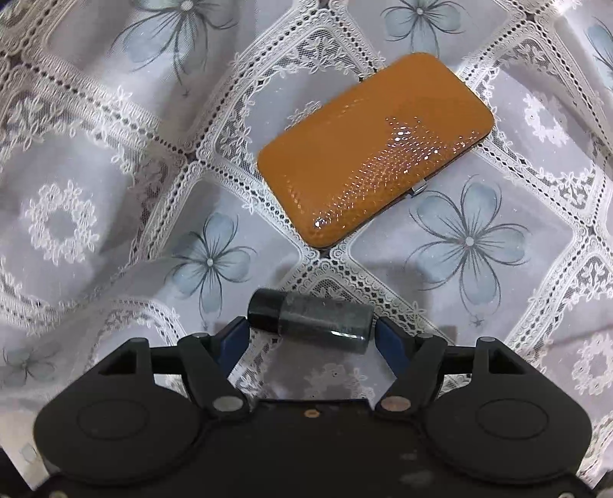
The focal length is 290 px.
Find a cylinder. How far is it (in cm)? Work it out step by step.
Pixel: (328, 322)
Endpoints: (249, 304), (371, 330)
Size in pixels = √((371 − 249)² + (330 − 304)²) = 125 px
True size ≈ 6.6 cm
Depth = focal length × true size ÷ size in pixels = 290 × 6.6 ÷ 125 = 15.3 cm
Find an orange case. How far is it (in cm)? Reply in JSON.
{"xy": [401, 125], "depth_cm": 15.7}
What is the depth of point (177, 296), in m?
0.21
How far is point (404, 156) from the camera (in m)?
0.16
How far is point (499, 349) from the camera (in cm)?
8.0
